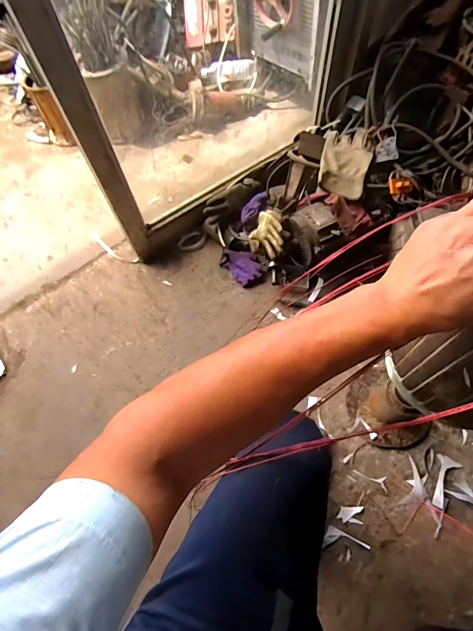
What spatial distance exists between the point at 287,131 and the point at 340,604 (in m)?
1.361

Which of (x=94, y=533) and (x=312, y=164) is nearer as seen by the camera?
(x=94, y=533)

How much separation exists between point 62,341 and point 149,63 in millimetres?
1025

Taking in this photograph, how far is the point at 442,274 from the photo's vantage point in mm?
282

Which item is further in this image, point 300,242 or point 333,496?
point 300,242

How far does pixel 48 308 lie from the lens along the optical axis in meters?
1.072

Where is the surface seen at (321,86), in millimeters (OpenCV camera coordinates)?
(253, -684, 1062)

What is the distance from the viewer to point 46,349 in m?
1.019

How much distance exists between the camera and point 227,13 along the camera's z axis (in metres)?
1.394

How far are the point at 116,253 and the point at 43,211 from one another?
346mm

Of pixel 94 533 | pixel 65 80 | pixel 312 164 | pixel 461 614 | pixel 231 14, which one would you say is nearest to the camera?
pixel 94 533

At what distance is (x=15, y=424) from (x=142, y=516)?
0.929 m

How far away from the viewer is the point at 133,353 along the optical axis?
101.2cm

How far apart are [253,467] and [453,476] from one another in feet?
2.163

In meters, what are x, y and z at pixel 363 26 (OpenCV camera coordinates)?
(0.337, -0.767, 0.943)

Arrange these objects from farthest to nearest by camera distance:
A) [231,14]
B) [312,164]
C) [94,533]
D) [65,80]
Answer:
[231,14] > [312,164] > [65,80] > [94,533]

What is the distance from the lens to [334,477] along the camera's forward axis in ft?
2.776

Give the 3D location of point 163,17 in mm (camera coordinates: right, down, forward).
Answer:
(-277, -1135, 1357)

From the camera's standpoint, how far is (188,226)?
3.708 feet

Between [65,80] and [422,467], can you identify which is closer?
[65,80]

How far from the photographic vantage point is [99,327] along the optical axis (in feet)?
3.420

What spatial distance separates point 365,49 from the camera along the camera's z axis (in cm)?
100.3

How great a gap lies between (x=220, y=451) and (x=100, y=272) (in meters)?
0.974
